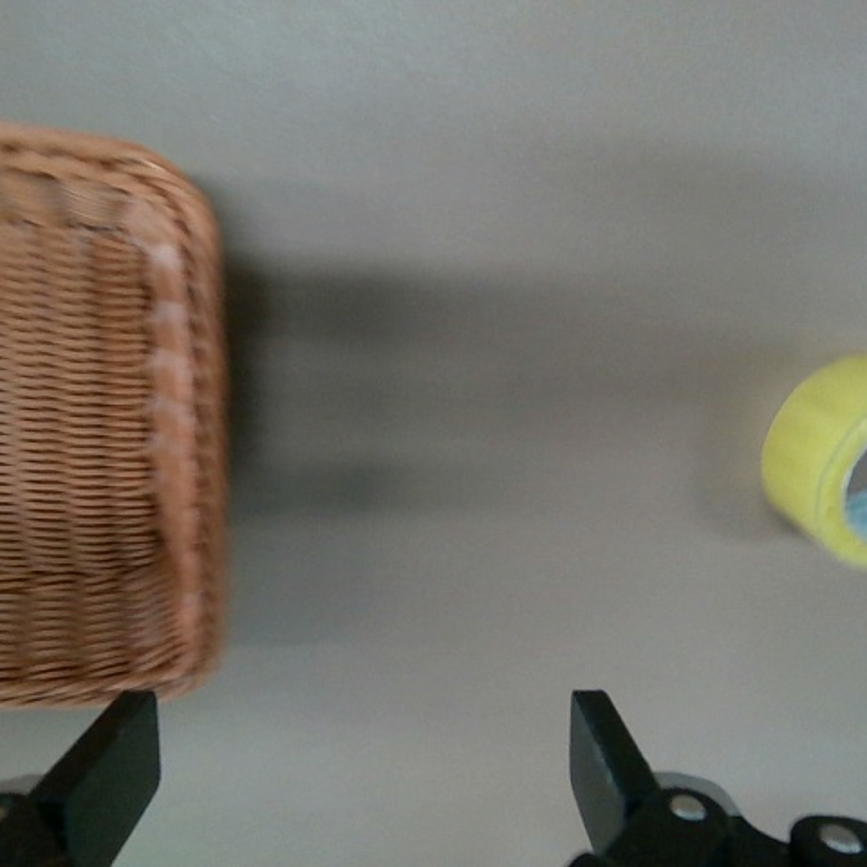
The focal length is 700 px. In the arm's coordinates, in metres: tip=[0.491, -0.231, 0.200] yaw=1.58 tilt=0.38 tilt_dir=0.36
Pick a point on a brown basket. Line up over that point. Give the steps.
Brown basket: at (9, 416)
Spot straight below the gripper: (332, 397)
Error right in the picture ≈ -0.149 m
Error up in the picture ≈ 0.003 m
Picture right, in the arm's axes = (cos(yaw), sin(yaw)) = (cos(1.58), sin(1.58)) = (-0.009, 1.000)
Picture up, in the arm's axes = (-sin(yaw), cos(yaw)) = (-1.000, -0.009)
Move = error right × picture right + error up × picture up = -0.149 × (-0.009, 1.000) + 0.003 × (-1.000, -0.009) = (-0.002, -0.149) m
New position = tip + move = (0.491, -0.231) + (-0.002, -0.149) = (0.489, -0.380) m
Distance to move = √((-0.002)² + (-0.149)²) = 0.149 m
Lined up already (within 0.02 m)? 0.149 ≥ 0.02, so no
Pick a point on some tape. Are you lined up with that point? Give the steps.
Tape: at (815, 459)
Spot straight below the gripper: (332, 397)
Error right in the picture ≈ 0.244 m
Error up in the picture ≈ -0.039 m
Picture right, in the arm's axes = (cos(yaw), sin(yaw)) = (cos(1.58), sin(1.58)) = (-0.009, 1.000)
Picture up, in the arm's axes = (-sin(yaw), cos(yaw)) = (-1.000, -0.009)
Move = error right × picture right + error up × picture up = 0.244 × (-0.009, 1.000) + (-0.039) × (-1.000, -0.009) = (0.037, 0.244) m
New position = tip + move = (0.491, -0.231) + (0.037, 0.244) = (0.528, 0.013) m
Distance to move = √(0.037² + 0.244²) = 0.247 m
Lined up (within 0.02 m)? 0.247 ≥ 0.02, so no
